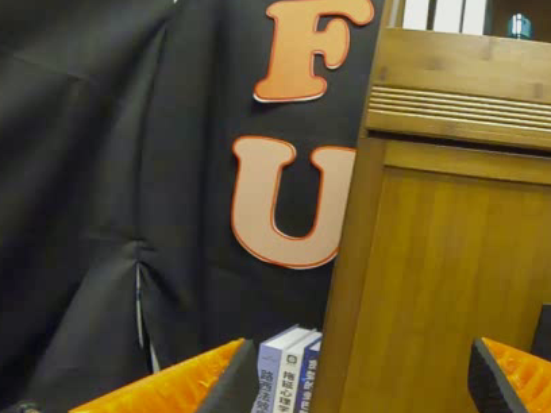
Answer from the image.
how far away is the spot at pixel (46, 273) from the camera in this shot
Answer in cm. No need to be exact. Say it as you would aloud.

Eighty centimetres.

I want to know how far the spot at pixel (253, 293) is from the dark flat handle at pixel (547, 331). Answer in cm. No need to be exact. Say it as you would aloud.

Seventy-two centimetres.

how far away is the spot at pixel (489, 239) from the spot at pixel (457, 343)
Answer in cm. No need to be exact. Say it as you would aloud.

Fourteen centimetres.

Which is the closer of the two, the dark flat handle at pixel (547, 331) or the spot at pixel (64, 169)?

The dark flat handle at pixel (547, 331).

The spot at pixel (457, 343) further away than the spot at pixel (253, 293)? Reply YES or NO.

NO.

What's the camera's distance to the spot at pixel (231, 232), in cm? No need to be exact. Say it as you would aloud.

One hundred two centimetres.

